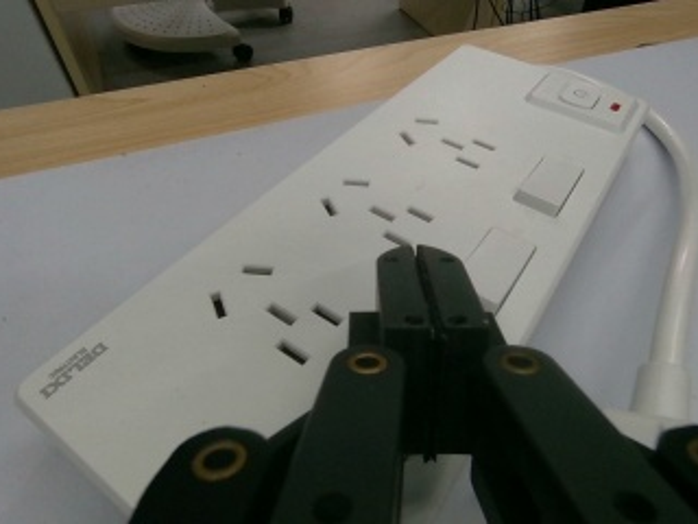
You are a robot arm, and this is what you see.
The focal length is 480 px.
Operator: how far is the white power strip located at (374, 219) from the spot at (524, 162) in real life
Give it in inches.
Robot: 2.3 in.
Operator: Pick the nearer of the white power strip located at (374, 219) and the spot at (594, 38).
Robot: The white power strip located at (374, 219).
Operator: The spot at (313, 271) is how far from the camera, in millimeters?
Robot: 124 mm.
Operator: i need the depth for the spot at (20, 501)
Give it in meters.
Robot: 0.111 m.
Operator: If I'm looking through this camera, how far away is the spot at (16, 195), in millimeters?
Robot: 182 mm.
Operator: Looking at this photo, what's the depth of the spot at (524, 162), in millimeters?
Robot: 156 mm.
